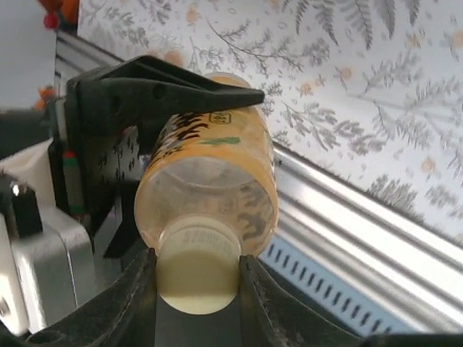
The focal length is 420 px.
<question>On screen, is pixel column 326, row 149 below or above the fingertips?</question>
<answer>Above.</answer>
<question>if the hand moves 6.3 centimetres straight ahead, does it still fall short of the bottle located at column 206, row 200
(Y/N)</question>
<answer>N.</answer>
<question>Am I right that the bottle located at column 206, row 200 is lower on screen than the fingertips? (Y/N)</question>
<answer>N.</answer>
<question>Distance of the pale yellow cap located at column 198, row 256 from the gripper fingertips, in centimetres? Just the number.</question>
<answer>1.1</answer>
